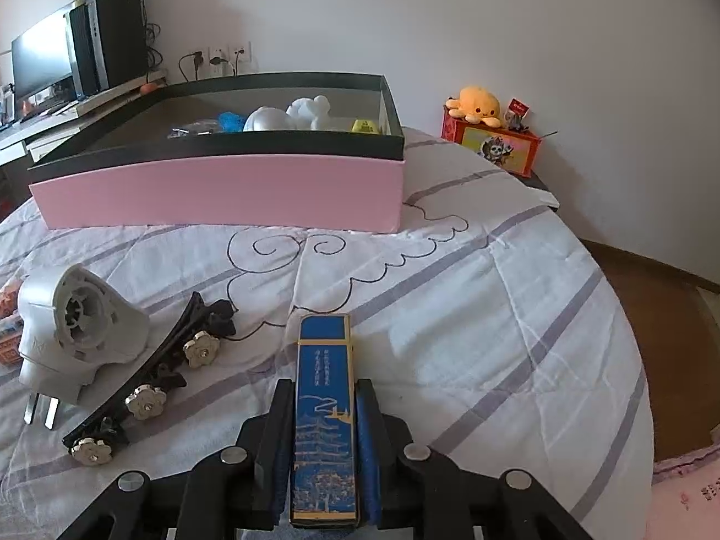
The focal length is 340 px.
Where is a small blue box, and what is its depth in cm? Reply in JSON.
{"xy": [323, 476], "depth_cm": 8.0}
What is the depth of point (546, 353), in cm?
12.5
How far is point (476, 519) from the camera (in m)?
0.060
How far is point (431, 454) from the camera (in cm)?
7.4
